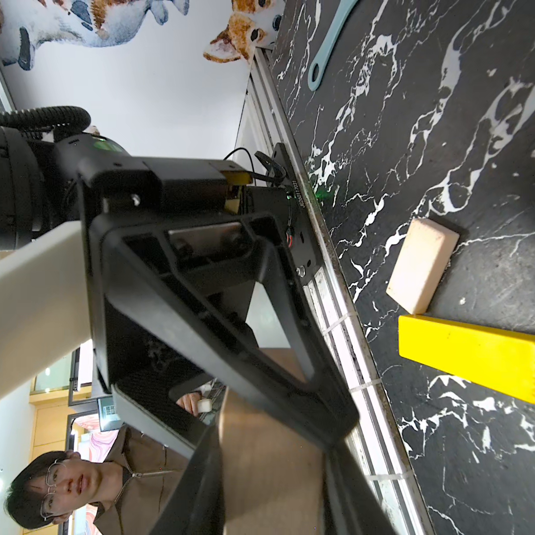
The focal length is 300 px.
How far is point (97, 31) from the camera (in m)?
0.461
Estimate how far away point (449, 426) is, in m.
0.208
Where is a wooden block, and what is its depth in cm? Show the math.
Location: (500, 359)
Edge pixels: (472, 381), (482, 326)
Size in pixels = sqrt((482 - 472)^2 + (381 - 326)^2) = 56 px
Actual size: about 3.2 cm
Depth = focal length * actual size / size in pixels = 300 * 3.2 / 56 = 17.1 cm
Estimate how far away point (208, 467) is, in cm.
7.1
